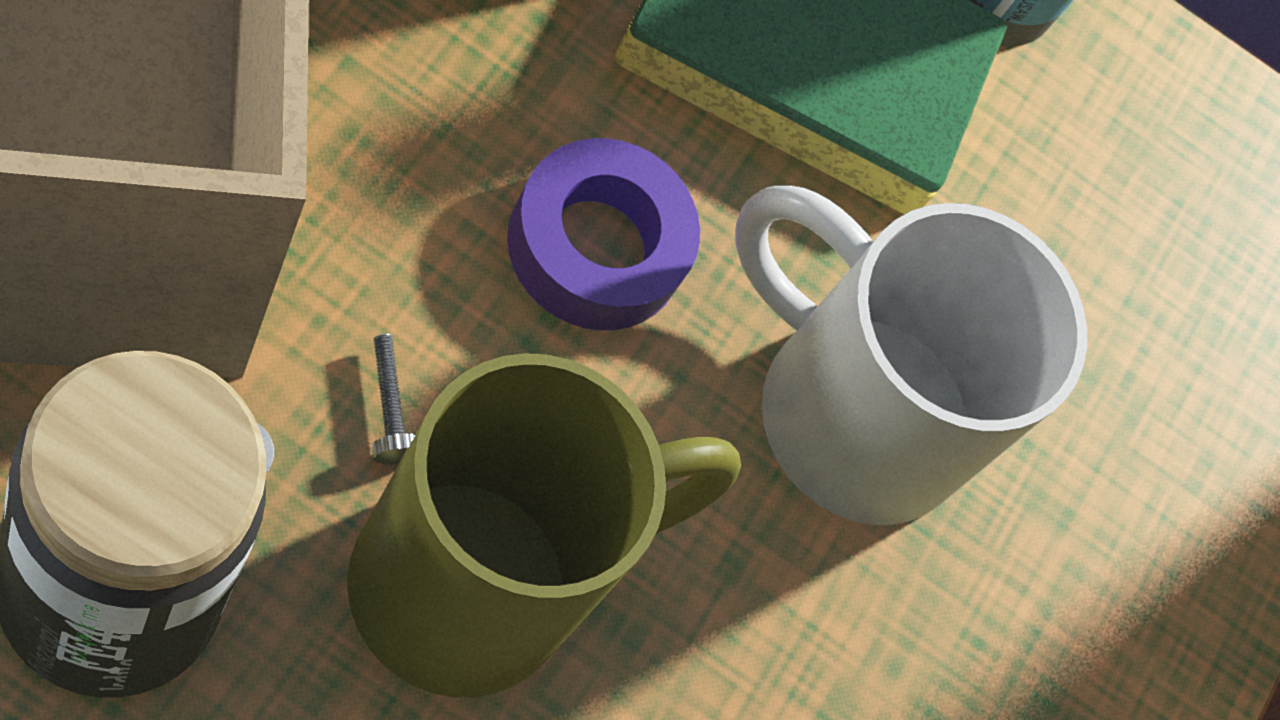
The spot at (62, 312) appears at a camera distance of 0.649 metres.
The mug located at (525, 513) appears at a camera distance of 0.702 metres.
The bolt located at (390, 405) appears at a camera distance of 0.697 metres.
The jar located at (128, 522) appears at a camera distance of 0.557 metres.
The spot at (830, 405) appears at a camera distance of 0.695 metres.
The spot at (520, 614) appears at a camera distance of 0.605 metres.
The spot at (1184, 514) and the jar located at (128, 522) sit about 0.366 metres from each other.
